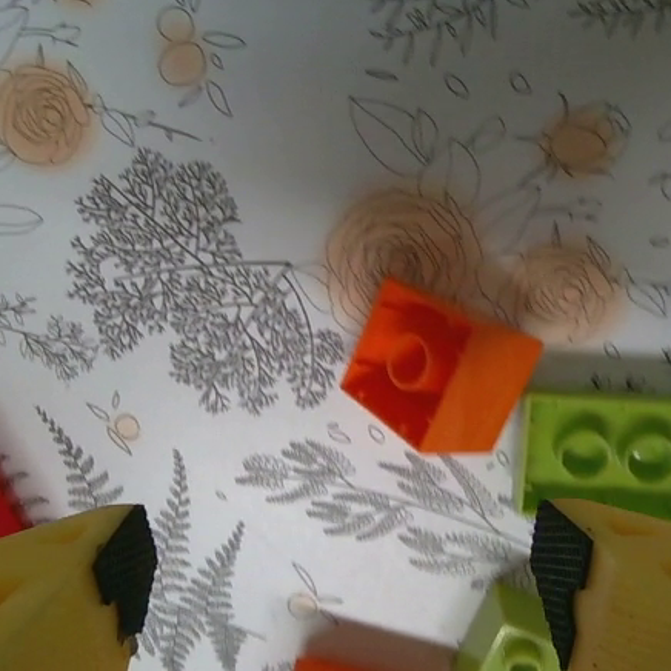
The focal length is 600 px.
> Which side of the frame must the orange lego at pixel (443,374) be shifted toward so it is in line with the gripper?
Left.
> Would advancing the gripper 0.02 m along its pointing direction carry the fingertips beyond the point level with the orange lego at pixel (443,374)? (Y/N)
N.
